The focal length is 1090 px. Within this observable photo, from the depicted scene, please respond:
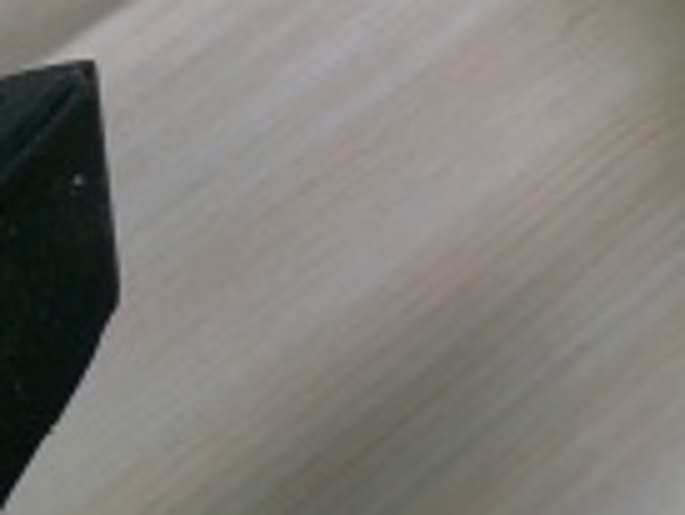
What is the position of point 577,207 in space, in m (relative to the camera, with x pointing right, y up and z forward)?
(0.036, 0.008, 0.163)

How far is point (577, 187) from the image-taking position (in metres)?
0.163

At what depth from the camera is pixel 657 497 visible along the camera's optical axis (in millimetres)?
153

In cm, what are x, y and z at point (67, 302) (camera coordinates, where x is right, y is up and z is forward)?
(-2.3, -0.3, 9.6)

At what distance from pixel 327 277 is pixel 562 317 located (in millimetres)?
35

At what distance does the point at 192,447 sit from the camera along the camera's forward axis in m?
0.154

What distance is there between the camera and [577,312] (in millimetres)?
159

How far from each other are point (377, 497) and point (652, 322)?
0.154 feet

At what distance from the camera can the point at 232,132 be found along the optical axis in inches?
6.47

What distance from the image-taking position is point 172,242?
160mm

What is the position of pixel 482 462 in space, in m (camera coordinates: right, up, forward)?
(0.020, -0.028, 0.154)

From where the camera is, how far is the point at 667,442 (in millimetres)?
155

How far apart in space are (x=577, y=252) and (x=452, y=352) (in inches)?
0.95

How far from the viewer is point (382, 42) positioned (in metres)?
0.168

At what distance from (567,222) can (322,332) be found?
0.040 metres

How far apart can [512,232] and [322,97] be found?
3.6cm

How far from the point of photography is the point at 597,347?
0.158 meters
